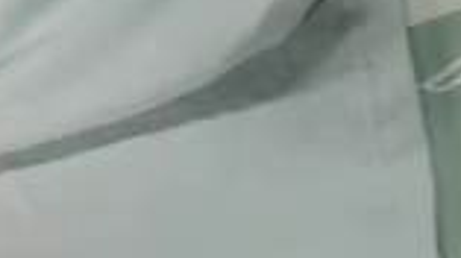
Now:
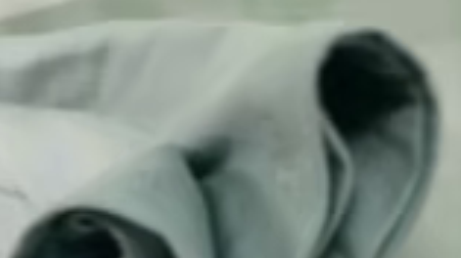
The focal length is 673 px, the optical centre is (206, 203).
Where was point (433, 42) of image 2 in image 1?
out of view
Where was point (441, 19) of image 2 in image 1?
out of view
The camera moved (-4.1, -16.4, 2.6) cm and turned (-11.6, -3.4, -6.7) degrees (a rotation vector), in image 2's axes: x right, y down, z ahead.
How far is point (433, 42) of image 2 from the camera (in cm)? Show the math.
Same point in image 1: out of view, so can't triangulate
Depth by eye ~ 20.5 cm
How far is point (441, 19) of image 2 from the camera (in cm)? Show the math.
Same point in image 1: out of view, so can't triangulate
Depth by eye ~ 20.0 cm
